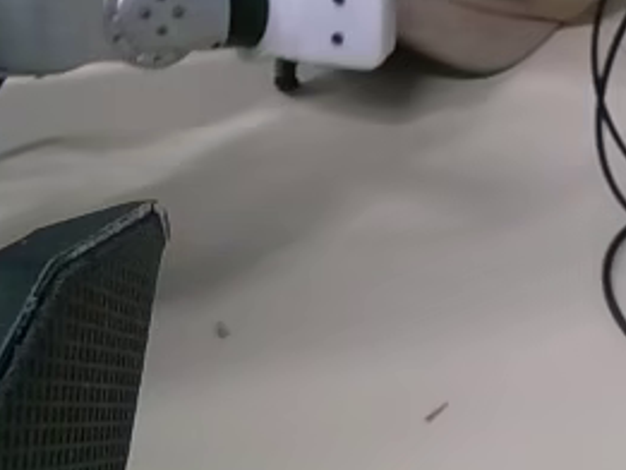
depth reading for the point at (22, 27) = 395 mm
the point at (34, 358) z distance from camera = 70 mm
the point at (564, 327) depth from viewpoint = 391 mm
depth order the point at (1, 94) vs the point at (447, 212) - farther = the point at (1, 94)
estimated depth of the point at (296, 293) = 412 mm
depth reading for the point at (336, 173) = 471 mm
